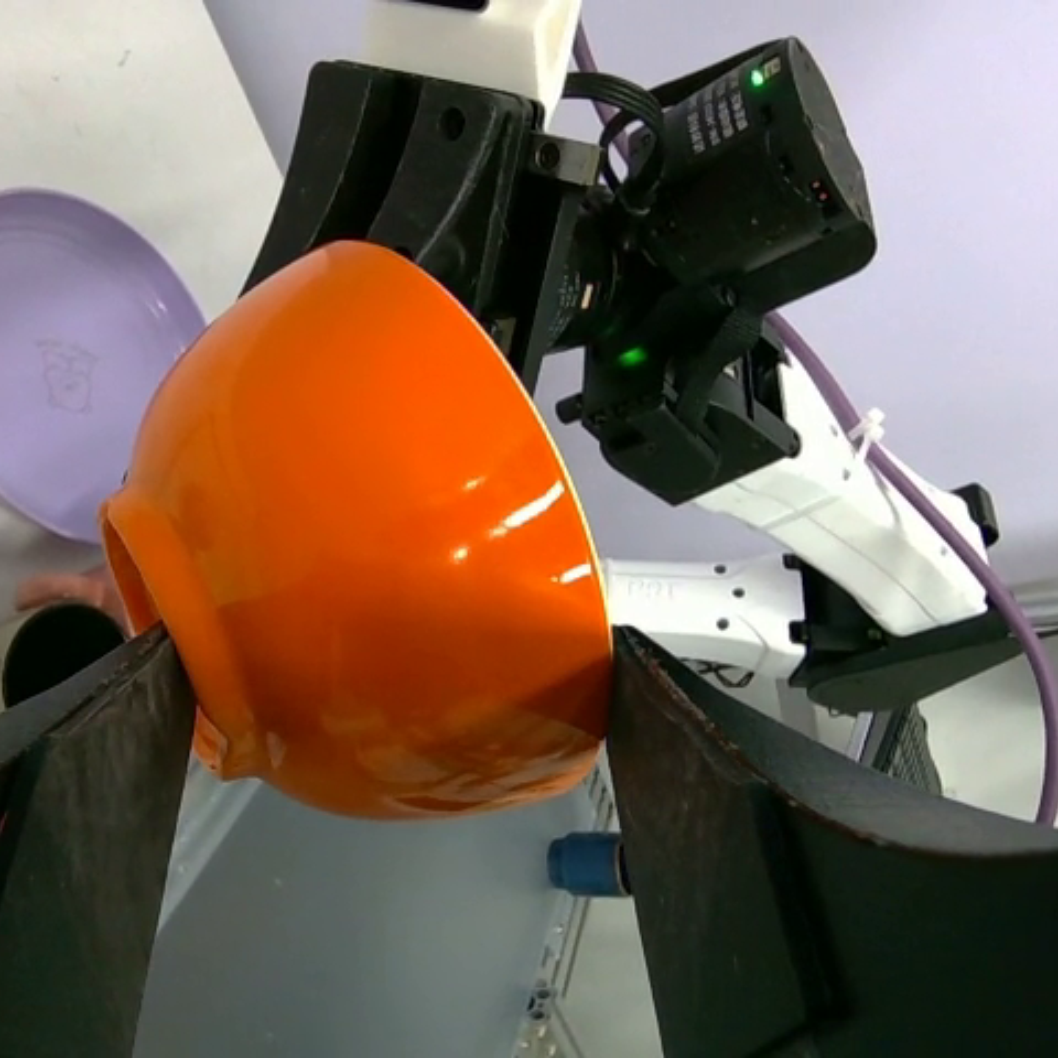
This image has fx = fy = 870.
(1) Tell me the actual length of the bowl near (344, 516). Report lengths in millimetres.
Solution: 96 mm
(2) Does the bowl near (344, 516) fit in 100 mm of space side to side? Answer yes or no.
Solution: yes
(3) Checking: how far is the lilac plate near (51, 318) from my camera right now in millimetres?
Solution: 484 mm
